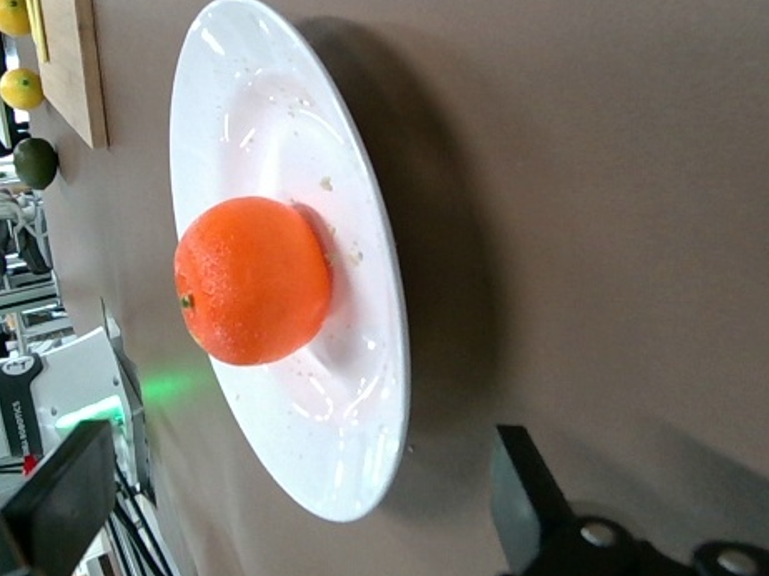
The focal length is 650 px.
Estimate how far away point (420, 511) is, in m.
0.271
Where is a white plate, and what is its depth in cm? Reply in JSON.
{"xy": [263, 119], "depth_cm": 30.7}
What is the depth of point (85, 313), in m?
1.093
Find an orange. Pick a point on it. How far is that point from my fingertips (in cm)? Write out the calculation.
Where the fingertips would meet: pixel (308, 438), depth ≈ 16.4 cm
Orange: pixel (252, 280), depth ≈ 26.1 cm
Forward = object depth − fingertip depth = 26.1 − 16.4 = 9.7 cm
Right of the fingertips ≈ -2.9 cm
Down from the fingertips ≈ -2.9 cm
Distance = √(forward² + right² + down²) = √(9.7² + (-2.9)² + (-2.9)²) = 10.5 cm
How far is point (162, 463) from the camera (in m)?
0.745
